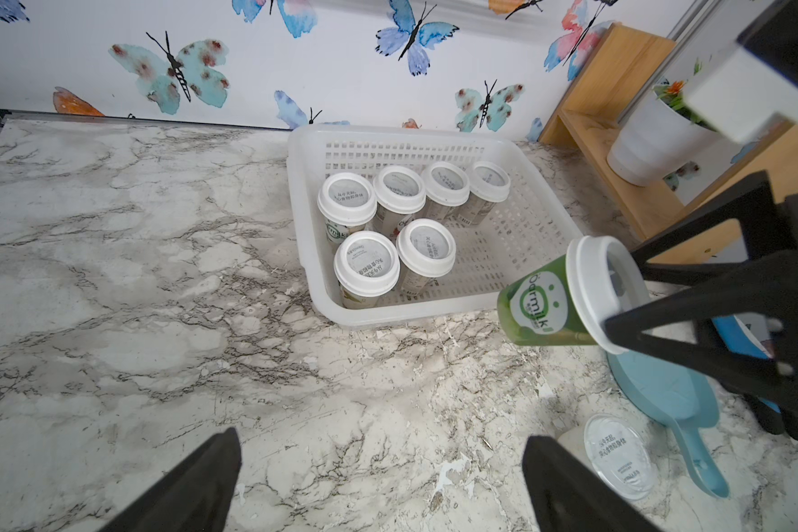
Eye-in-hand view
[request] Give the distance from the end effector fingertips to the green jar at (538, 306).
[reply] about 148mm
